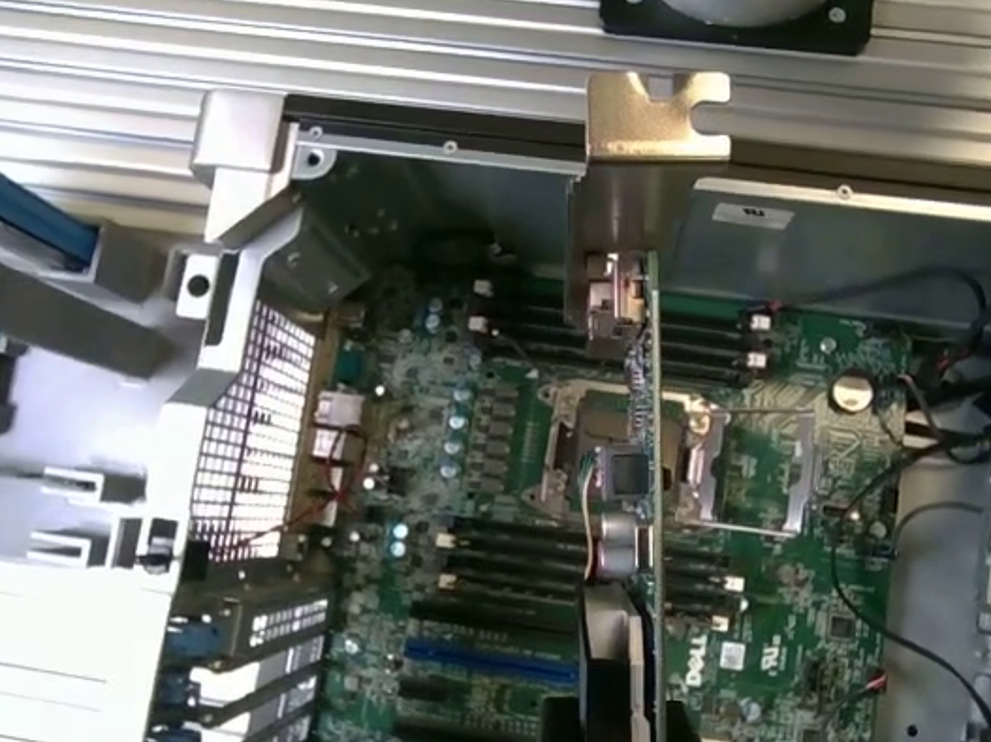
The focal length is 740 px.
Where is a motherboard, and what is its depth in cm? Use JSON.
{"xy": [476, 406], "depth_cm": 40.4}
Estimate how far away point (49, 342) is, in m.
0.352
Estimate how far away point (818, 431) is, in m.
0.389
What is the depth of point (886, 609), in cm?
37.9
